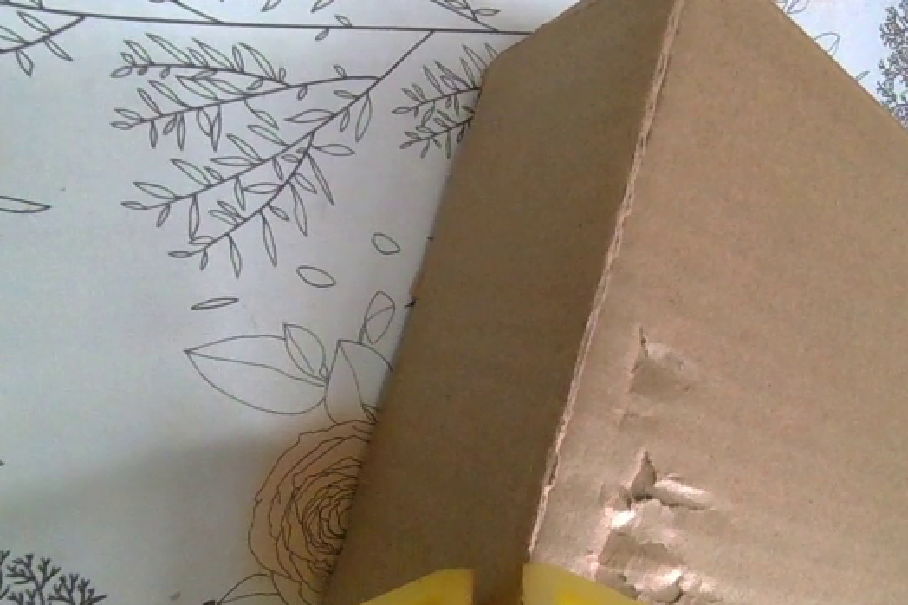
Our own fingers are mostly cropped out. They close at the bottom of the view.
The approach depth from the fingertips to the cardboard box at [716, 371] is about 2.7 cm.
The lateral and vertical move bringing the gripper in line with the cardboard box is 3.5 cm to the right and 2.2 cm up.
